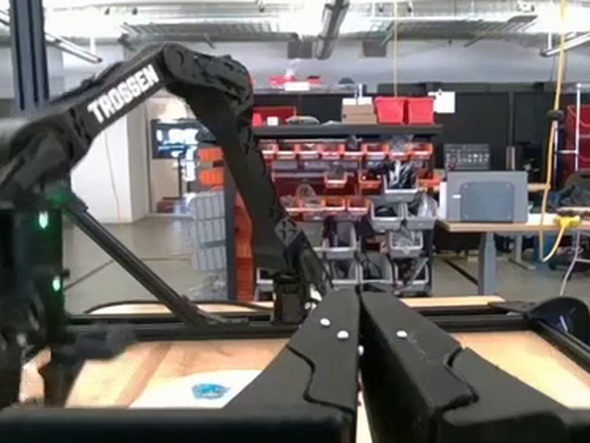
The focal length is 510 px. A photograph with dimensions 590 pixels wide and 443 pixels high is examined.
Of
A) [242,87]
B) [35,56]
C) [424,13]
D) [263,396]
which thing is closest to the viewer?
[263,396]

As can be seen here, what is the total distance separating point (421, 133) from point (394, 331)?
7.608ft

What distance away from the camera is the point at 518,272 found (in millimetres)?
3572

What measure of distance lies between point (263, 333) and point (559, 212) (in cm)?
205.3

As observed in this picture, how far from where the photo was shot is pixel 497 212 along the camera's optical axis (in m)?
2.199

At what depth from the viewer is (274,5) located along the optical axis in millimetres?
4614

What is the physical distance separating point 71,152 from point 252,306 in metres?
0.451

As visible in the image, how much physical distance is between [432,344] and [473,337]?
71.3 centimetres

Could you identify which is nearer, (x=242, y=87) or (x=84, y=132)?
(x=84, y=132)

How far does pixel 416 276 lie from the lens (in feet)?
7.528

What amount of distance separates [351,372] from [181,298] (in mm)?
725

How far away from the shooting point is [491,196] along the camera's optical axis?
7.201 ft

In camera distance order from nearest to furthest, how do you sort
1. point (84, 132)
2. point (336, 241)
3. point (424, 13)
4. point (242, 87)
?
point (84, 132) < point (242, 87) < point (336, 241) < point (424, 13)

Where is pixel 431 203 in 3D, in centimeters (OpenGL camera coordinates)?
(61.2, 8.2, -229.3)

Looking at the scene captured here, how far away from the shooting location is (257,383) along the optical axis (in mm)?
66

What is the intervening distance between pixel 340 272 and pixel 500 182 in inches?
31.15

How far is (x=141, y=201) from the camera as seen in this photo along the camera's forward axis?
4.743 m

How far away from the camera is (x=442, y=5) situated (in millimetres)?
4485

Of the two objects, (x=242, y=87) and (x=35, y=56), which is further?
(x=35, y=56)

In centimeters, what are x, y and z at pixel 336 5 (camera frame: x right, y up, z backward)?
(36.0, 188.5, -443.2)

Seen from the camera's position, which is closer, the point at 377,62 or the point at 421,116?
the point at 421,116

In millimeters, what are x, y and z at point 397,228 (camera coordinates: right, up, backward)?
(453, -31, -2252)

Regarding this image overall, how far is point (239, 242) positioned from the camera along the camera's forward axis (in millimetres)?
2460
